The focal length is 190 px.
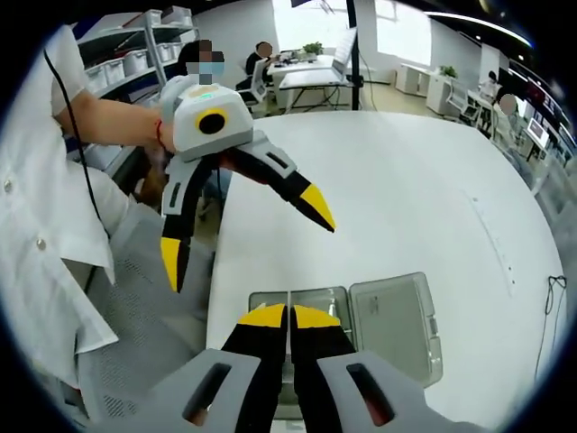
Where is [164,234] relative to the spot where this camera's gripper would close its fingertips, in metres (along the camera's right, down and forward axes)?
(-0.117, -0.050, 0.020)

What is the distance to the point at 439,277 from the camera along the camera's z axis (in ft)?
0.74

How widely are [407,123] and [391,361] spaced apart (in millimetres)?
724

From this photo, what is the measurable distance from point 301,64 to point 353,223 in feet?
8.00

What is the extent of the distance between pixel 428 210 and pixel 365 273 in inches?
7.80

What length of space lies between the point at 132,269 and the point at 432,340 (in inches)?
15.87

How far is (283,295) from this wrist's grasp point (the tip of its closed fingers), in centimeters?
9.2

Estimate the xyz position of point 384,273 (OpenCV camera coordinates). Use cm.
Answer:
(14.1, 7.9, 25.0)

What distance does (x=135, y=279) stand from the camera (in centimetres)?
18.6

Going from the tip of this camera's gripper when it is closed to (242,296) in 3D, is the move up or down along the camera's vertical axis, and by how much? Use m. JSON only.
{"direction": "down", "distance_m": 0.049}

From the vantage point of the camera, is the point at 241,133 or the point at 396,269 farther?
the point at 396,269

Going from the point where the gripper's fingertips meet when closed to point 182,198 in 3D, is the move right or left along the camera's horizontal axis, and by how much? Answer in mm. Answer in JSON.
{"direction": "left", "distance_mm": 102}

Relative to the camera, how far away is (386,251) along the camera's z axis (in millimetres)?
272

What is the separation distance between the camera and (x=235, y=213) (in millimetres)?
358

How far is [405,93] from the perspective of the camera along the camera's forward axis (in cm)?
309.1

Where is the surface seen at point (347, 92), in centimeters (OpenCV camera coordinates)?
(78.2, -172.1, 205.6)

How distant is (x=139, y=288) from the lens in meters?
0.19

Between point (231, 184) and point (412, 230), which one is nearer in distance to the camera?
point (412, 230)

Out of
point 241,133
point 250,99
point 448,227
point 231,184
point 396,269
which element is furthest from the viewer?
point 250,99

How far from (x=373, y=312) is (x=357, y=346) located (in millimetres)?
48

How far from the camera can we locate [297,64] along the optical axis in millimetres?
1821

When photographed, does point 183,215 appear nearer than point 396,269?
Yes

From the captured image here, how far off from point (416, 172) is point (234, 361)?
0.48 metres

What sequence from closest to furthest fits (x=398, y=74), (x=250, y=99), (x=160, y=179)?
(x=160, y=179), (x=250, y=99), (x=398, y=74)

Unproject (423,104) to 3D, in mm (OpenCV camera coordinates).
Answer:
(2810, -2442, 2693)

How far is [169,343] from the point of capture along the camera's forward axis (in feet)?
0.63

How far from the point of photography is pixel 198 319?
0.826 ft
